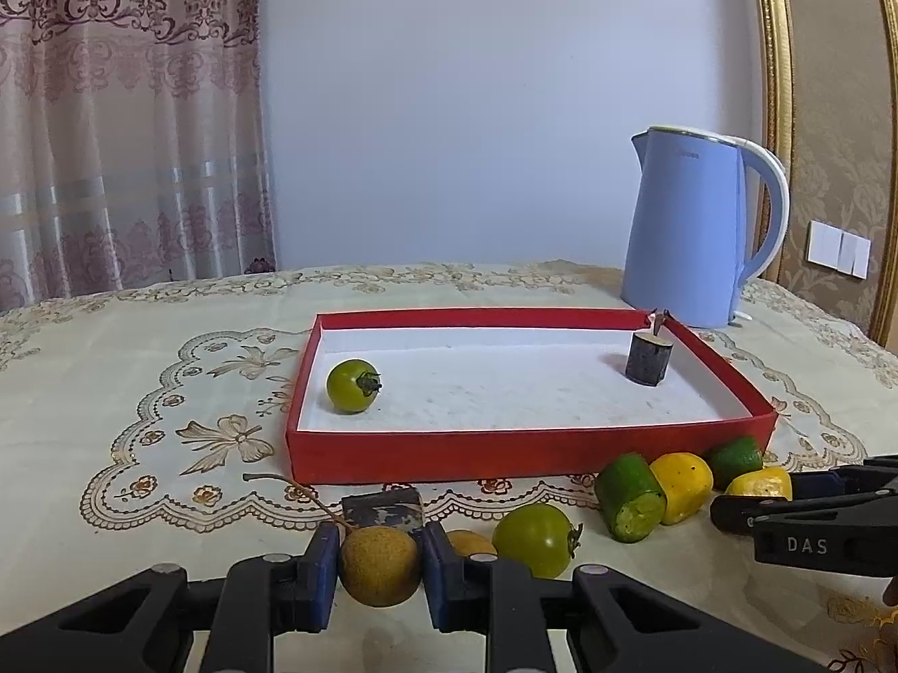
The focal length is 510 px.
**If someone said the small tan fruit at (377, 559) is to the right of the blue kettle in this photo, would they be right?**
no

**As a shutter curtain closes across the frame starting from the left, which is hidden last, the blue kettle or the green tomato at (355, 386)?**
the blue kettle

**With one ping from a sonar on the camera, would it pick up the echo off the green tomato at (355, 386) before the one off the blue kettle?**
yes

